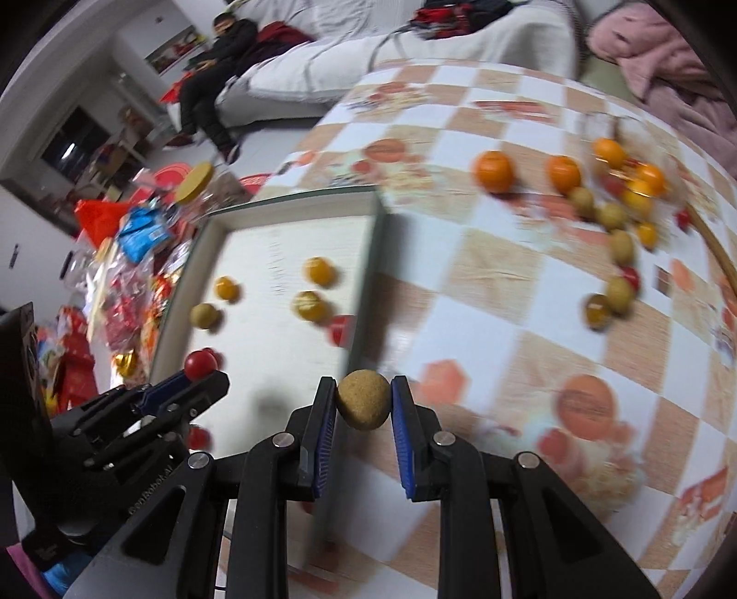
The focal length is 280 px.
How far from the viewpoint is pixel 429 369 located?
180 mm

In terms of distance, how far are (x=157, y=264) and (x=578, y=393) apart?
750 millimetres

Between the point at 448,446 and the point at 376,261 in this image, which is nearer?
the point at 448,446

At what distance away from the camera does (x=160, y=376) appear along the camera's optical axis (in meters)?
0.234

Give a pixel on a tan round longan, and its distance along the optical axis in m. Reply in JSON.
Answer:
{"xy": [363, 399], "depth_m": 0.106}

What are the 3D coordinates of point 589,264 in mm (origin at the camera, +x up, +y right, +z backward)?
(38, 173, -161)

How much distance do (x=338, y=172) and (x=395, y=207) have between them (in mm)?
90

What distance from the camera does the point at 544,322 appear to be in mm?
162

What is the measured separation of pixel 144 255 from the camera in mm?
495

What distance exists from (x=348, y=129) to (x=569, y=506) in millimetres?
394

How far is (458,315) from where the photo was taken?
0.185m

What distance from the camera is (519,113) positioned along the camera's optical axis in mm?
232

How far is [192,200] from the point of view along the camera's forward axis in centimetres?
44.6

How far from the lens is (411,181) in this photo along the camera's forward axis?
24.3cm

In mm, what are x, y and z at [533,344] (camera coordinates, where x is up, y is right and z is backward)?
(-20, 113, -161)

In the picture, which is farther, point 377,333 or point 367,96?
point 367,96

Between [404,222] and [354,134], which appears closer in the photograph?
[404,222]

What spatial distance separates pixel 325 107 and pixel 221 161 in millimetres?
1022
